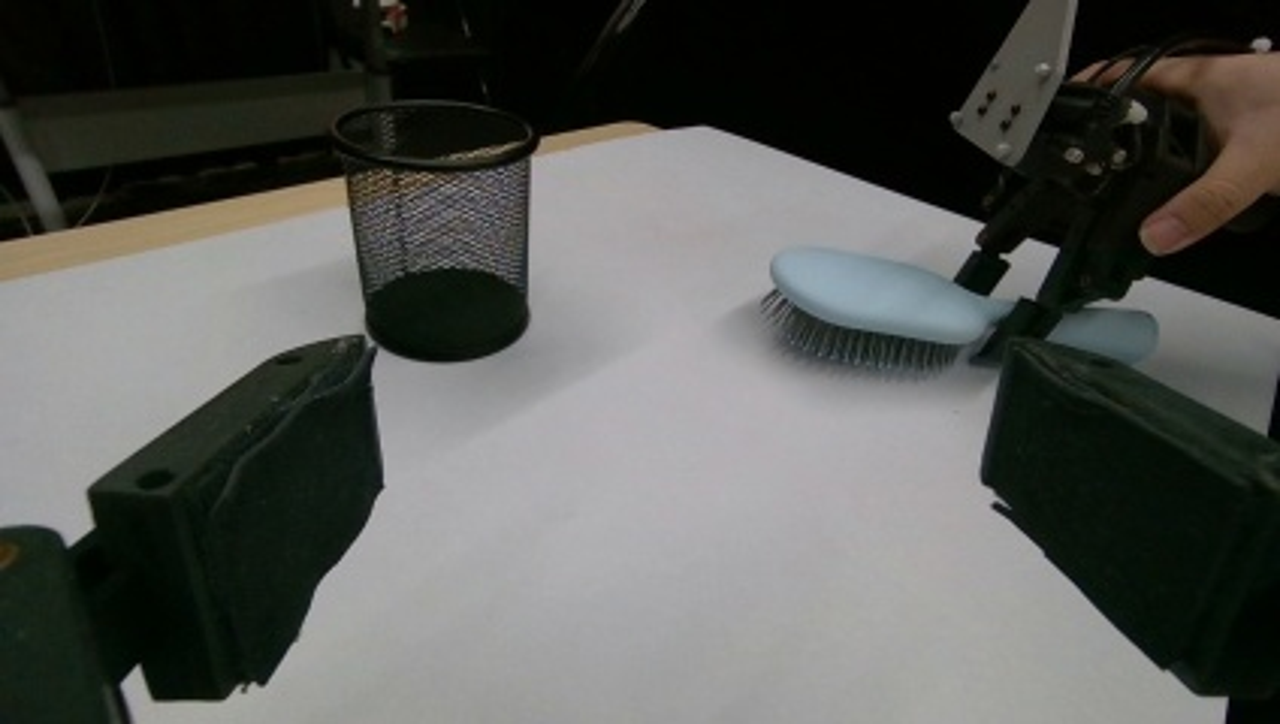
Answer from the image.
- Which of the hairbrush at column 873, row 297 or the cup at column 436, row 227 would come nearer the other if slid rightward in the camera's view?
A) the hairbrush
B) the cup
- B)
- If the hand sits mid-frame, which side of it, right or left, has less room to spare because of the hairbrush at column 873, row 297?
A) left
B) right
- B)
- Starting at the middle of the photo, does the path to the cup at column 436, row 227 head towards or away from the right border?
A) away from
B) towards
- A)
